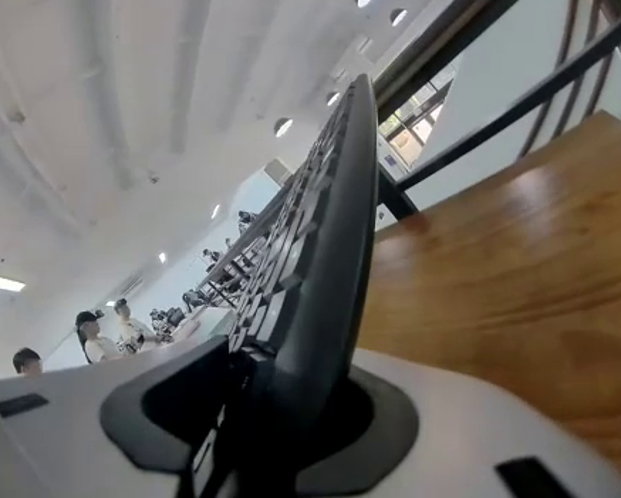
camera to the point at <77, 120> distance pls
140 cm

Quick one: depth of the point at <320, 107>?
596 cm

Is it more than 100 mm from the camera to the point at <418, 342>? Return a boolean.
true

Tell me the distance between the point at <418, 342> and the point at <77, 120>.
358 cm

